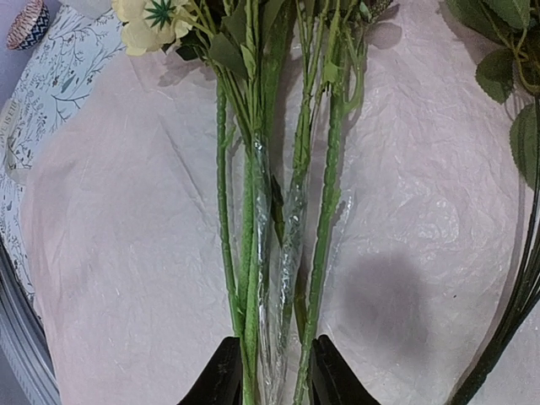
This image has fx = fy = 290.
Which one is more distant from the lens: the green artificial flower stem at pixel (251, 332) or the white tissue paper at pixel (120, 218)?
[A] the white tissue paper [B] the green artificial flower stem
A
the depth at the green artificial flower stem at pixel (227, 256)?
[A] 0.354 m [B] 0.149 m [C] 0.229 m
B
